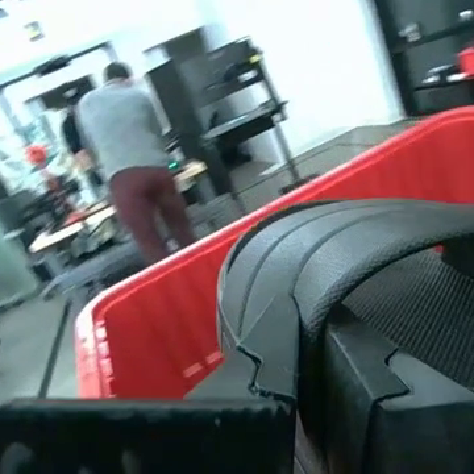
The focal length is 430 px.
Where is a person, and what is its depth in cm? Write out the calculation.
Location: (127, 145)
Opposite edges: (103, 173), (166, 151)
Apparent size = √((166 − 103)² + (173 − 151)²) = 67 px
Physical size ≈ 41.4 cm
Distance from the camera = focal length × physical size / apparent size = 430 × 41.4 / 67 = 265.7 cm
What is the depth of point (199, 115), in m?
3.55
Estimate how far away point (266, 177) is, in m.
4.38
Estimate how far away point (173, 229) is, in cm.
292.3
